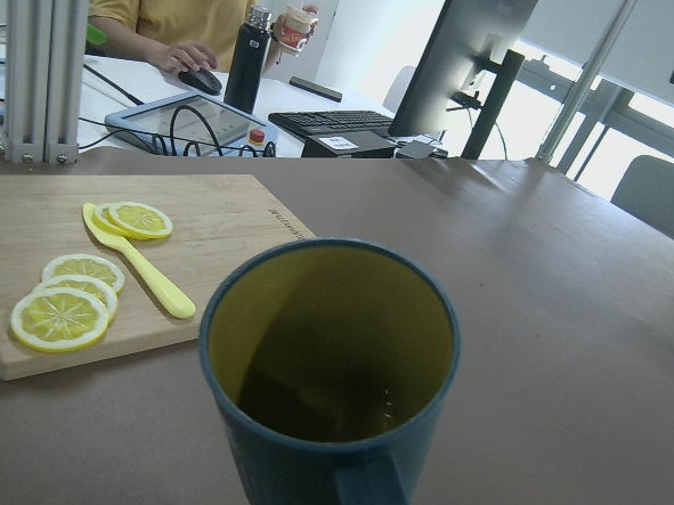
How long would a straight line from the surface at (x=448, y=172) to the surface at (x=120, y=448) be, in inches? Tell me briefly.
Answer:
Close to 33.5 in.
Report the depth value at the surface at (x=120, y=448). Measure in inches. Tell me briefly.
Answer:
Depth: 12.8 in.
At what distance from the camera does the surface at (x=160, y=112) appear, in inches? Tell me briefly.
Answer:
Approximately 39.4 in.
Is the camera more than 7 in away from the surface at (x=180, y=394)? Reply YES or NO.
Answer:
YES
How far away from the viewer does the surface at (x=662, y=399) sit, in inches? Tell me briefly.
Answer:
It's about 23.3 in away.
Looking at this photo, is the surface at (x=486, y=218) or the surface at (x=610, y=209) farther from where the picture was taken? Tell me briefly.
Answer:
I'd go with the surface at (x=610, y=209).
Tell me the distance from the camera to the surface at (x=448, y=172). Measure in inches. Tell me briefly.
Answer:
41.2 in from the camera.
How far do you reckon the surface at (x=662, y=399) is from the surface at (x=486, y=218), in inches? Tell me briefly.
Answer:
About 15.7 in, straight-line.
